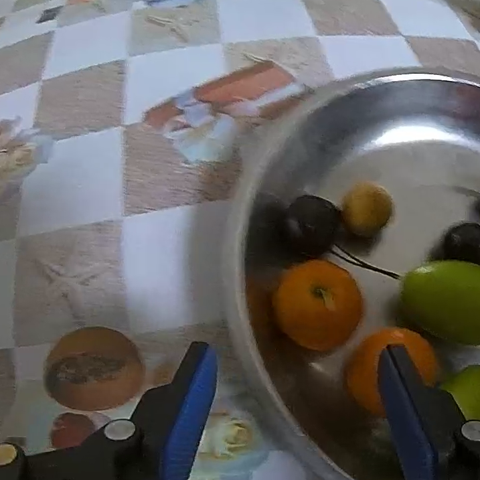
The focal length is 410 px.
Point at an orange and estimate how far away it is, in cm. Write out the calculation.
Location: (317, 302)
Opposite edges: (298, 344), (337, 265)
Size in pixels = √((337 − 298)² + (344 − 265)²) = 88 px
Real size ≈ 3.6 cm
Depth = focal length × real size / size in pixels = 410 × 3.6 / 88 = 16.8 cm
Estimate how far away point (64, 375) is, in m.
0.165
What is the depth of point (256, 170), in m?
0.178
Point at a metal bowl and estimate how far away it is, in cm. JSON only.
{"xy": [428, 135], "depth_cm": 22.7}
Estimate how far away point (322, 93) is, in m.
0.199
